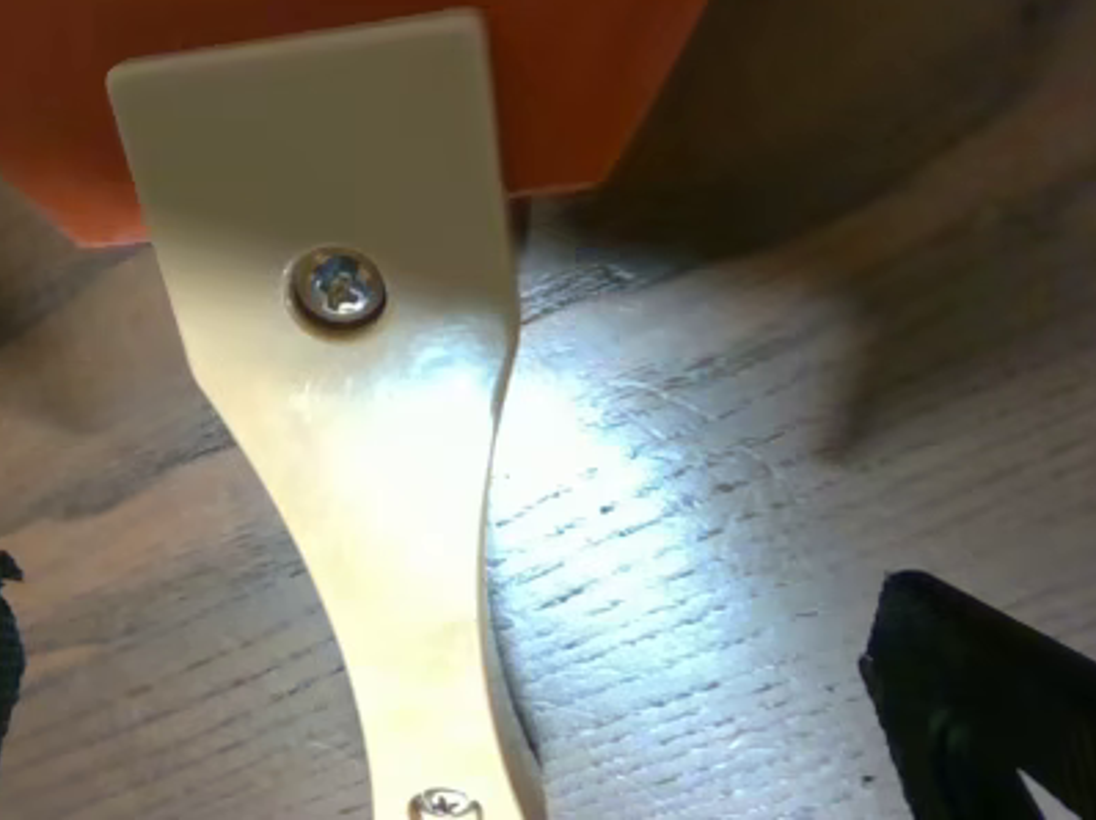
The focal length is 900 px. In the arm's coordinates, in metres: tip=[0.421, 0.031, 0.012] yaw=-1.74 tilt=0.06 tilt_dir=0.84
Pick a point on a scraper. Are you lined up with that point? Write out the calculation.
Scraper: at (348, 381)
Where the gripper would land: (436, 604)
Offset right in the image ≈ -0.009 m
Offset up in the image ≈ 0.029 m
Image right, in the arm's axes = (cos(yaw), sin(yaw)) = (cos(-1.74), sin(-1.74)) = (-0.168, -0.986)
Image up, in the arm's axes = (-sin(yaw), cos(yaw)) = (0.986, -0.168)
Move = offset right · image right + offset up · image up = -0.009 · (-0.168, -0.986) + 0.029 · (0.986, -0.168) = (0.030, 0.004) m
Target = tip + move = (0.421, 0.031) + (0.030, 0.004) = (0.451, 0.035) m
Length of the move = √(0.030² + 0.004²) = 0.030 m
Lined up (within 0.02 m)? 0.030 ≥ 0.02, so no
